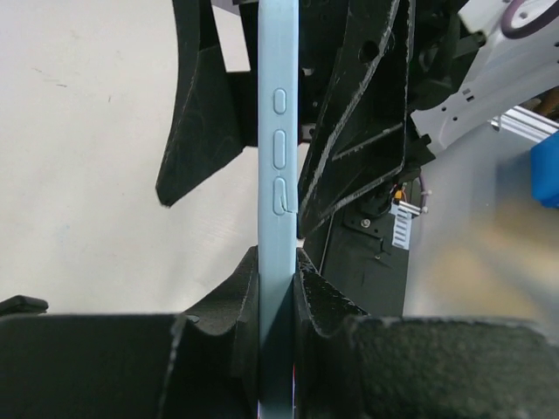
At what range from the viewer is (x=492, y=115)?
40.2cm

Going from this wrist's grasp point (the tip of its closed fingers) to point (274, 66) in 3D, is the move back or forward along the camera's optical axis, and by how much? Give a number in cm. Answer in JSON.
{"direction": "back", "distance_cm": 4.4}

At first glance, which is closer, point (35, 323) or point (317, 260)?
point (35, 323)

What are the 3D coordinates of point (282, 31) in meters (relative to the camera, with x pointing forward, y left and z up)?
(0.105, 0.000, 0.056)

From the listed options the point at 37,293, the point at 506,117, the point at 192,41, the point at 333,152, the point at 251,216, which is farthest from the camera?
the point at 506,117

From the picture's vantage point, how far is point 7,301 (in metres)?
0.22

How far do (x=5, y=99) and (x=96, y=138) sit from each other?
0.13m

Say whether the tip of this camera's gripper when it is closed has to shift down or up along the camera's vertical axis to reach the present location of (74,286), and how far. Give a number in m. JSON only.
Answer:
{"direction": "down", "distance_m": 0.068}

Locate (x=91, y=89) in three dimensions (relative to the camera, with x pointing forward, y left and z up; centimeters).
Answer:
(50.6, 28.5, 18.7)

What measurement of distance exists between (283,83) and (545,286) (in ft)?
2.24

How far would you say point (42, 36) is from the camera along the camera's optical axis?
20.43 inches

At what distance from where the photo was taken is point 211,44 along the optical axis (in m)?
0.19

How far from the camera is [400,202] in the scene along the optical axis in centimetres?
56.5

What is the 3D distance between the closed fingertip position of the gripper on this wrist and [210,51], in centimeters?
12.0

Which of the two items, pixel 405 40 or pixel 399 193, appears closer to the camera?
pixel 405 40

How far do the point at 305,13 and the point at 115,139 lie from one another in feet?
1.31

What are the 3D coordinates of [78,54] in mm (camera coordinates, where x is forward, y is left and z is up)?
(523, 315, 248)

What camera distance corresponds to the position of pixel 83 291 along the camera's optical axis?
403 mm

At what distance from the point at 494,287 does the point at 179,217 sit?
511 mm

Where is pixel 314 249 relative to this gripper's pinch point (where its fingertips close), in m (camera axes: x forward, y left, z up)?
(0.355, -0.050, -0.033)

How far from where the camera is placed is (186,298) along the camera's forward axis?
43.1 cm

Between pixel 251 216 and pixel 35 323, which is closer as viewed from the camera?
pixel 35 323

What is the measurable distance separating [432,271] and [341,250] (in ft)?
0.52

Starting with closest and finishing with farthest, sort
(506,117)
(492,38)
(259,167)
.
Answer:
(259,167), (492,38), (506,117)

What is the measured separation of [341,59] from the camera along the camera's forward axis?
0.15 meters

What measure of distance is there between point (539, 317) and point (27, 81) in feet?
2.86

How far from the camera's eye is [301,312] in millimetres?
80
